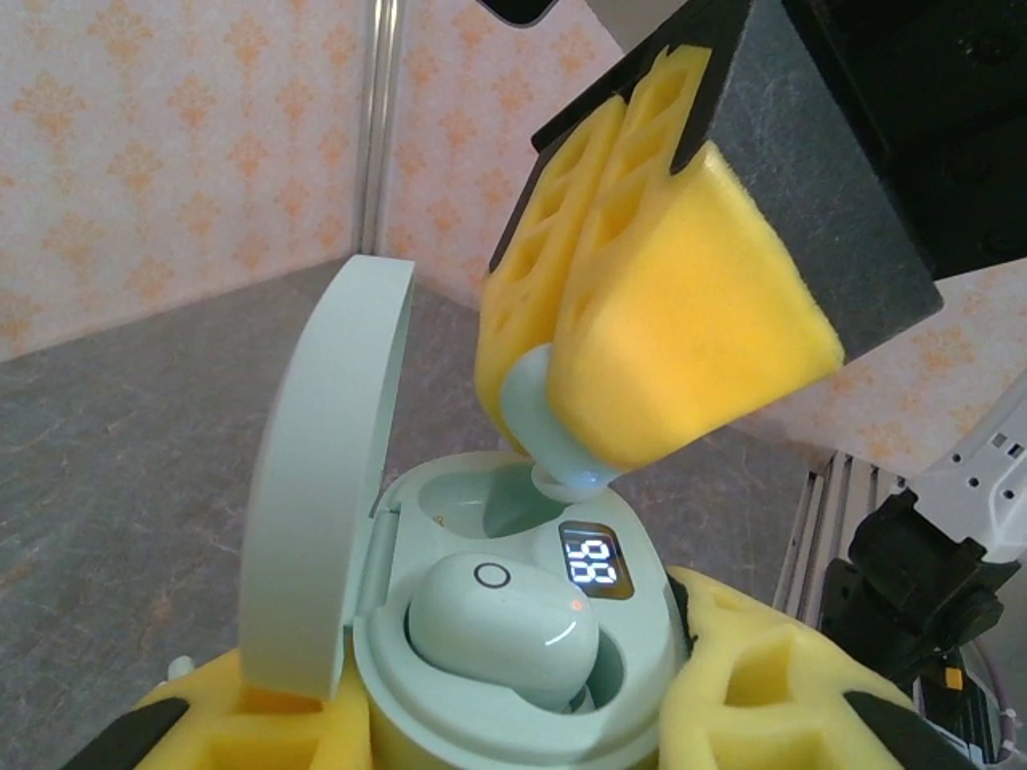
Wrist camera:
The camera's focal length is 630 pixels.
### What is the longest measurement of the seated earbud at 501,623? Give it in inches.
approx. 0.8 in

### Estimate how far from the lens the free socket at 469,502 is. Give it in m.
approx. 0.100 m

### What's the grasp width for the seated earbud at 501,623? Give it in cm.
approx. 1.3 cm

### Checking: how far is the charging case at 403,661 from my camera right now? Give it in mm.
approx. 65 mm

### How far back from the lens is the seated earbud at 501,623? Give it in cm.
approx. 6.5 cm

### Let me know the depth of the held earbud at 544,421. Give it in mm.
approx. 82 mm

